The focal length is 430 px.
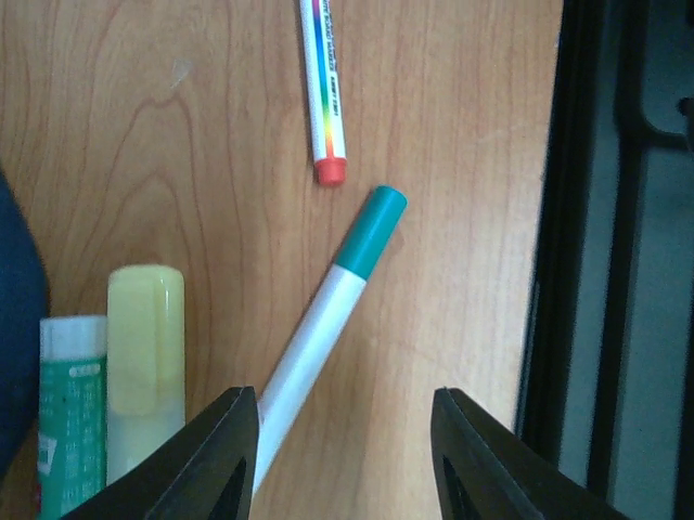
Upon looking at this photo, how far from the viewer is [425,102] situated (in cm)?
15.0

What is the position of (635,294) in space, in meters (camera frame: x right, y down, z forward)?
(0.100, 0.011, 0.143)

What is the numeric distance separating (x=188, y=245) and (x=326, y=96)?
0.070 meters

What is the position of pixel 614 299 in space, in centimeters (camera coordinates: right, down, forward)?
(9.2, 1.3, 14.3)

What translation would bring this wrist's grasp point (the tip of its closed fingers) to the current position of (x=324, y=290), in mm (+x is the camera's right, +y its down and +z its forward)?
(-7, -25, 44)

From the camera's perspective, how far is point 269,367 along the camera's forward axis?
0.472ft

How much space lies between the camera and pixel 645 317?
0.142m

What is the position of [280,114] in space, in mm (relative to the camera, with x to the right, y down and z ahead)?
(-22, -53, 151)

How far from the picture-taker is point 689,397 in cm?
14.0

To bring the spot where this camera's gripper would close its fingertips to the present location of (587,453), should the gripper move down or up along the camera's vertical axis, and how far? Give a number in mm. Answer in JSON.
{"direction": "down", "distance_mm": 29}

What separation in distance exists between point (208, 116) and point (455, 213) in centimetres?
9.4

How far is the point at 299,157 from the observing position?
15.0 cm

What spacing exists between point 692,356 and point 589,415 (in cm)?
4.0

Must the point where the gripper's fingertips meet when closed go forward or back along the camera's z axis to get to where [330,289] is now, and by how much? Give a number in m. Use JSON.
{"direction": "forward", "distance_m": 0.043}

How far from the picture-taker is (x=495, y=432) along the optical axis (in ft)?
0.232

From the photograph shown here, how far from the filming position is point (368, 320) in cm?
14.5

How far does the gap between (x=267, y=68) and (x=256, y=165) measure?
36 mm

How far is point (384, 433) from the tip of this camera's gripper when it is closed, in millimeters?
53

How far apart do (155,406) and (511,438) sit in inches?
4.09

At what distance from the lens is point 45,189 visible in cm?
15.0

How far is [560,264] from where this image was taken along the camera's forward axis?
0.486ft
